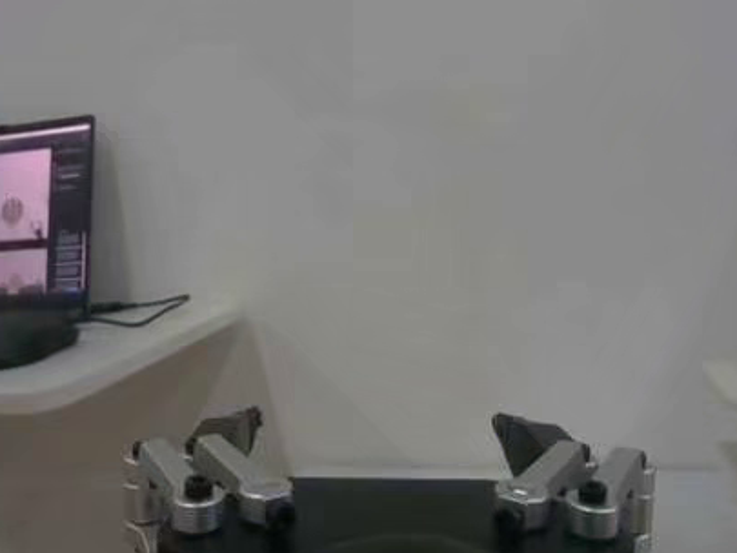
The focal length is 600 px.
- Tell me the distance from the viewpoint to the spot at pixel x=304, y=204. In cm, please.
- 72.3 cm
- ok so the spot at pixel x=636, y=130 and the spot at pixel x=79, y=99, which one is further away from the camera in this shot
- The spot at pixel x=79, y=99
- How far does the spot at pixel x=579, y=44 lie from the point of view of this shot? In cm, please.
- 63.8 cm
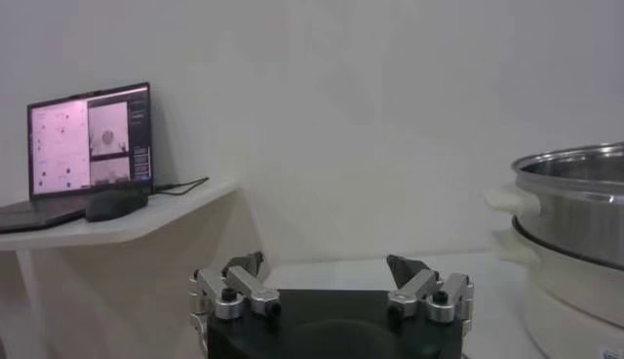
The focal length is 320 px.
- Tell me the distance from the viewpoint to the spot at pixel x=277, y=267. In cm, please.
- 74.7 cm
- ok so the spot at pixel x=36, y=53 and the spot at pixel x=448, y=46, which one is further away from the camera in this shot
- The spot at pixel x=36, y=53
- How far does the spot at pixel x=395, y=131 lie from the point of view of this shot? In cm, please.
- 66.0 cm
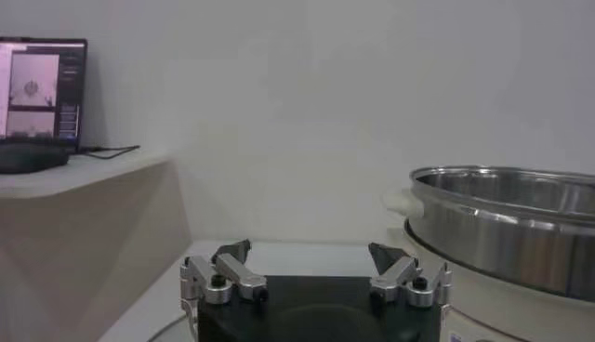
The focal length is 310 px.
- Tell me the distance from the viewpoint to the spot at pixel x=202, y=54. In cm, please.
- 68.5 cm
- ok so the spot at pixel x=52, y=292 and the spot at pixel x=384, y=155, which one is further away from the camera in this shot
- The spot at pixel x=52, y=292
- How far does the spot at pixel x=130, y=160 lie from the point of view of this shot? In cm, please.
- 60.8 cm
